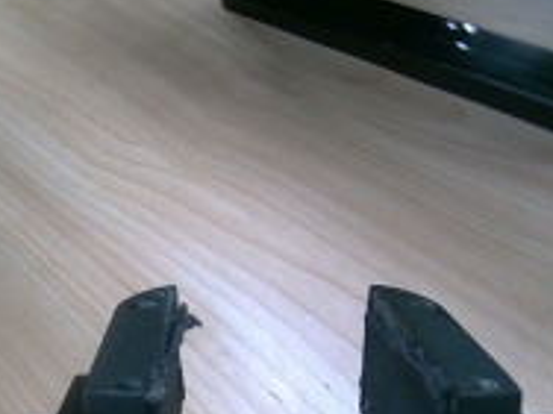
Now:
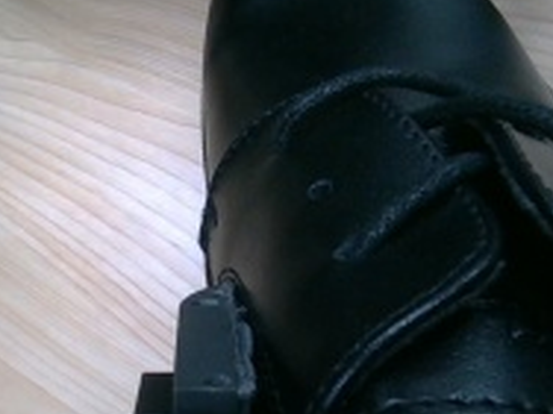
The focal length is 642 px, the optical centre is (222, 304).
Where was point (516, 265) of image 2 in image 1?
moved
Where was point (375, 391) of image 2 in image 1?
moved
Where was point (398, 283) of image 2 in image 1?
moved
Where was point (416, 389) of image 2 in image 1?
moved
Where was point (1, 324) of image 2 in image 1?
out of view
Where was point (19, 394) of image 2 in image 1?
out of view
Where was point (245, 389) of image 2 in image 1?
on the gripper
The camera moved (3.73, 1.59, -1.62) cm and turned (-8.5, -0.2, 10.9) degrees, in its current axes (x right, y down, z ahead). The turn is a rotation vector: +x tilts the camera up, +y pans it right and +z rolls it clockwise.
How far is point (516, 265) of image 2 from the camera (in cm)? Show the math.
Match in image 1: it moved, so can't triangulate
Estimated depth ≈ 7.7 cm
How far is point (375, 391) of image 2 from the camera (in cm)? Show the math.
Match in image 1: it moved, so can't triangulate
Estimated depth ≈ 7.2 cm
